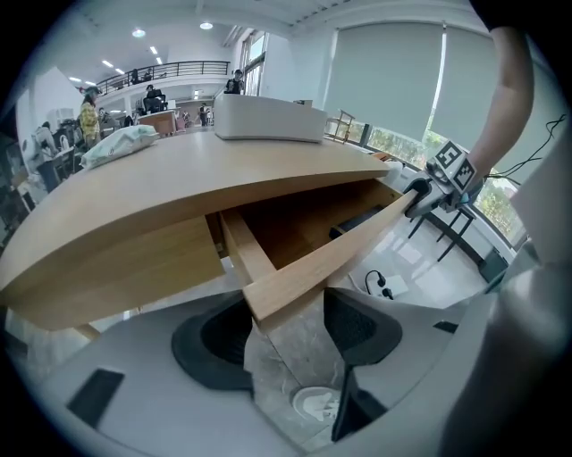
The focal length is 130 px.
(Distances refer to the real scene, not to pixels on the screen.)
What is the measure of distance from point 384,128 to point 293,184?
2329 mm

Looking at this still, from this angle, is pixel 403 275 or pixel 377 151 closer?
pixel 403 275

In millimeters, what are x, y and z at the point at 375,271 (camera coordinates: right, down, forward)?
(437, 230, 569)

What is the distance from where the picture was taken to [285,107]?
8.97 inches

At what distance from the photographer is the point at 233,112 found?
0.625ft

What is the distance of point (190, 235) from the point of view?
0.360 feet

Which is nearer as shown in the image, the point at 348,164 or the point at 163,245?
the point at 163,245

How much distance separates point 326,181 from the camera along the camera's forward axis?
133 mm

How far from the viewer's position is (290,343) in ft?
1.120

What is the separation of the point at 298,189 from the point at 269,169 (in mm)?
31

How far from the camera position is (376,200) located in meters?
0.298

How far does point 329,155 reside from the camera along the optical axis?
201mm

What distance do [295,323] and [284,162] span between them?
0.474m

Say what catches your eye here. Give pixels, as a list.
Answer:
- railed mezzanine (171, 67)

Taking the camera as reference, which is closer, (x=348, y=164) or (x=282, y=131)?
(x=348, y=164)

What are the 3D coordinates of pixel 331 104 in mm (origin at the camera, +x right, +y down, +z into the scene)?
(803, -2149, 1877)

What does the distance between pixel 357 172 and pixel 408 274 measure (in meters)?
0.818

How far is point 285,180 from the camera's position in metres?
0.102
